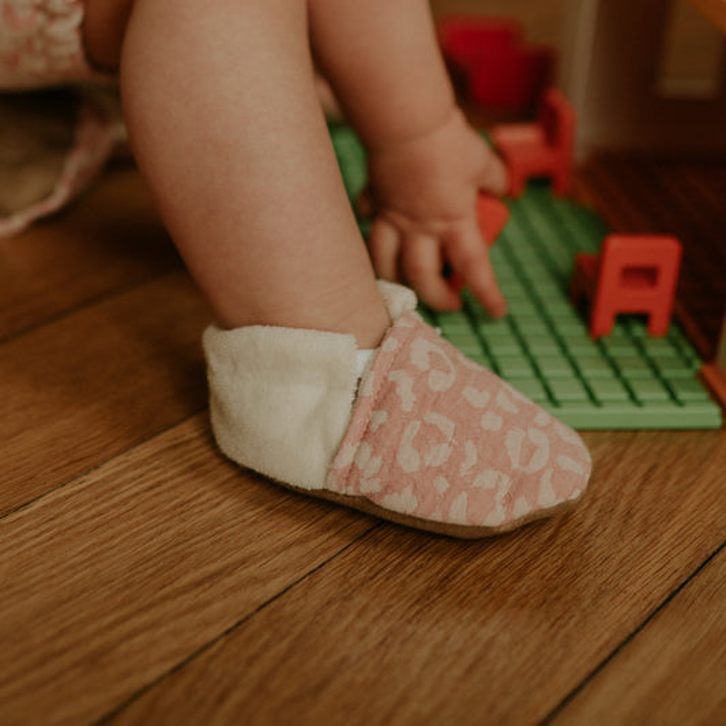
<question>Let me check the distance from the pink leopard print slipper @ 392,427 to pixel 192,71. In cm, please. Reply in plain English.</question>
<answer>About 12.4 cm.</answer>
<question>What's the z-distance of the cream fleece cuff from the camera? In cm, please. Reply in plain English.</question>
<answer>About 39.4 cm from the camera.</answer>
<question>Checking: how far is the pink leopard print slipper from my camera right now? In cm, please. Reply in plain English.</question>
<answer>Close to 38.6 cm.</answer>
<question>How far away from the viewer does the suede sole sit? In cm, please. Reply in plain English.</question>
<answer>I'd say 38.6 cm.</answer>
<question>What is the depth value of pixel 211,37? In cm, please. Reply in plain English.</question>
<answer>Depth: 38.4 cm.</answer>
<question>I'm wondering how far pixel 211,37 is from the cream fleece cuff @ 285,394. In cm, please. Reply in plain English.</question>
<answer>The distance is about 11.2 cm.</answer>
